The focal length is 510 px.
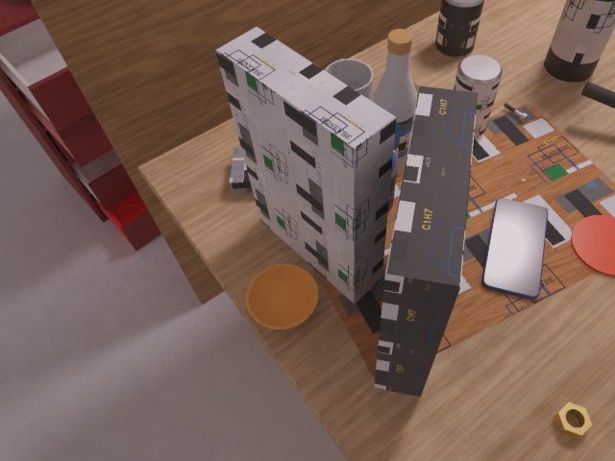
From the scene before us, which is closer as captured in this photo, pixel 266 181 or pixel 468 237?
pixel 266 181

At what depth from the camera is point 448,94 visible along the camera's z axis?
49.0cm

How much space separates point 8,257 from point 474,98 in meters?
1.53

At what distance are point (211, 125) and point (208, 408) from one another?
0.70 metres

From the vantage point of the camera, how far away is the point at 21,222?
65.02 inches

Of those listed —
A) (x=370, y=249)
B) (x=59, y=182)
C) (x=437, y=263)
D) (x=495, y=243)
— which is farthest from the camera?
(x=59, y=182)

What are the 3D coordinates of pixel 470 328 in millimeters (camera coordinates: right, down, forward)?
(210, 127, 646)

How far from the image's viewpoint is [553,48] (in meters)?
0.88

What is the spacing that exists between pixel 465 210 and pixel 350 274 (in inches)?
9.24

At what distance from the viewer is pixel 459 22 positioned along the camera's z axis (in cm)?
88.6

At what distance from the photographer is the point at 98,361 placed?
1367 millimetres

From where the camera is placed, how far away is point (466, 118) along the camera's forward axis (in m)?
0.47

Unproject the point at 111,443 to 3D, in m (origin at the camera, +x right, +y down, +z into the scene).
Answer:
(-0.464, 0.507, 1.247)

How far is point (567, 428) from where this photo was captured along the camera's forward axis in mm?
554

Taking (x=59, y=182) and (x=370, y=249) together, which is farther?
(x=59, y=182)

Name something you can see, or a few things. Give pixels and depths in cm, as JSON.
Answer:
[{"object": "coaster", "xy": [608, 245], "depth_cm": 69.3}, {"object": "bottle", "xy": [399, 92], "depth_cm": 67.0}, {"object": "phone", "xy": [516, 249], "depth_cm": 69.6}]

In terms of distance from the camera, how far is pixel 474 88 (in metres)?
0.74

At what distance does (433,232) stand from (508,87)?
613 millimetres
